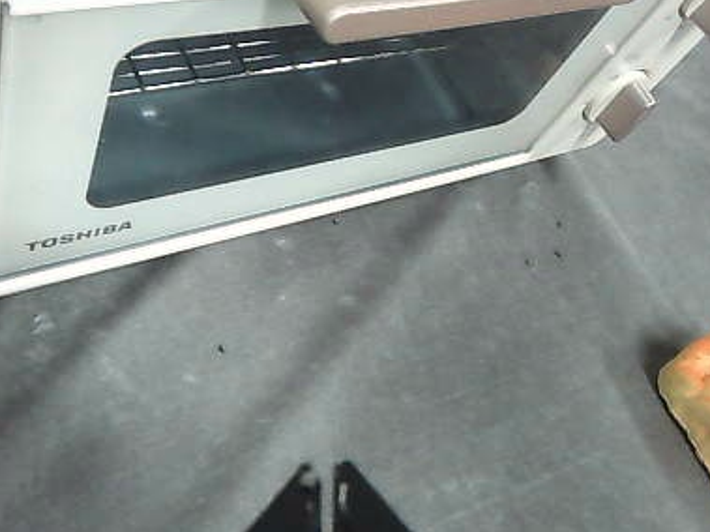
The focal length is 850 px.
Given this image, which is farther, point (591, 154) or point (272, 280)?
point (591, 154)

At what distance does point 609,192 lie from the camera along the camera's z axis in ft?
1.775

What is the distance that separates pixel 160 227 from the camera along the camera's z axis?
0.348 m

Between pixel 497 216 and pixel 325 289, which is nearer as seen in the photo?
pixel 325 289

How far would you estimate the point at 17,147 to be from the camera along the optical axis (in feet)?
0.842

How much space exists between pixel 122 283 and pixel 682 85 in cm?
45.0

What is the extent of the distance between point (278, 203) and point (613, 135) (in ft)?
0.636

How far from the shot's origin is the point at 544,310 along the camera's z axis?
467mm

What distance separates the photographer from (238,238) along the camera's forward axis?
1.361 ft

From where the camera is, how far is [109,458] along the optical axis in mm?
336

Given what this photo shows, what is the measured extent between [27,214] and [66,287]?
0.266 ft

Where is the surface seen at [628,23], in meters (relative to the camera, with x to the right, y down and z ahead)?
(0.123, -0.109, 0.391)

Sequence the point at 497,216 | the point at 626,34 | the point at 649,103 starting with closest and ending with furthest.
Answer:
the point at 626,34
the point at 649,103
the point at 497,216

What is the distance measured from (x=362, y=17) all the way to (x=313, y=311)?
0.199 m

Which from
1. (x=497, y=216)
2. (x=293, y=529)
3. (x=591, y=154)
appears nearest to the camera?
(x=293, y=529)

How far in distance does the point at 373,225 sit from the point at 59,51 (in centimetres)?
24.3

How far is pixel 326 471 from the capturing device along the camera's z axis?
0.368 ft

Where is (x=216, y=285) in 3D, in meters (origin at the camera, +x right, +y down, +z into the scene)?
(-0.065, 0.009, 0.397)

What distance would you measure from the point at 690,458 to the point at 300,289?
0.225m

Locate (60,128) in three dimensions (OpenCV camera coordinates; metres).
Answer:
(-0.090, -0.042, 0.259)

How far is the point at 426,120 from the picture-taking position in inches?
17.67

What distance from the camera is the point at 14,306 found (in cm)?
35.4

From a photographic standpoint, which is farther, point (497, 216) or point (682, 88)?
point (682, 88)
